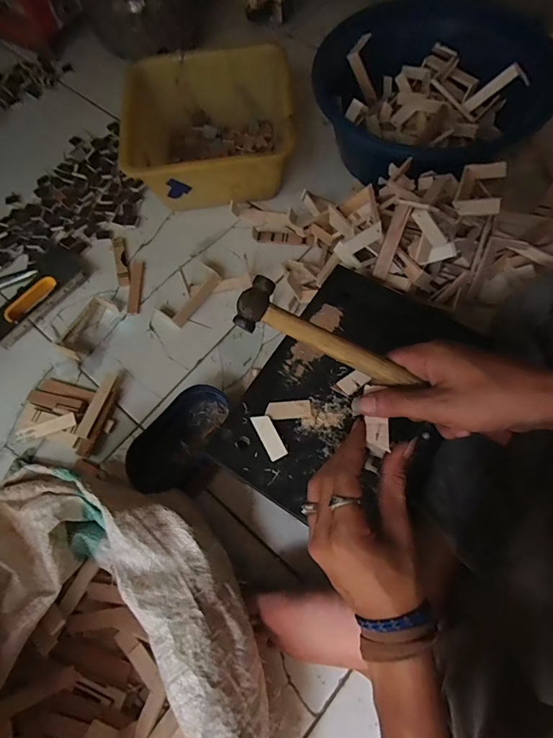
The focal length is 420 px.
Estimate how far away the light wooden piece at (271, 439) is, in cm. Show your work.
Edge pixels: (256, 416), (279, 459)
True size ≈ 5.2 cm
Size in the image = √((279 - 256)² + (459 - 416)²) = 49 px
Depth = focal length × true size / size in the image = 420 × 5.2 / 49 = 44.6 cm
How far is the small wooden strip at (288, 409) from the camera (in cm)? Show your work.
Edge pixels: (265, 412), (311, 408)
True size ≈ 5.0 cm
Size in the image = √((311 - 265)² + (412 - 408)²) = 46 px
Depth = focal length × true size / size in the image = 420 × 5.0 / 46 = 45.7 cm
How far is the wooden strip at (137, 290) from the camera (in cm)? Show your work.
Edge pixels: (138, 260), (134, 314)
True size ≈ 9.0 cm
Size in the image = √((138 - 134)² + (314 - 260)²) = 54 px
Depth = focal length × true size / size in the image = 420 × 9.0 / 54 = 70.0 cm
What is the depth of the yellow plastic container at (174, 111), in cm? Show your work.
Edge pixels: (119, 129), (295, 130)
True size ≈ 30.2 cm
Size in the image = √((295 - 119)² + (130 - 129)²) = 176 px
Depth = focal length × true size / size in the image = 420 × 30.2 / 176 = 72.1 cm
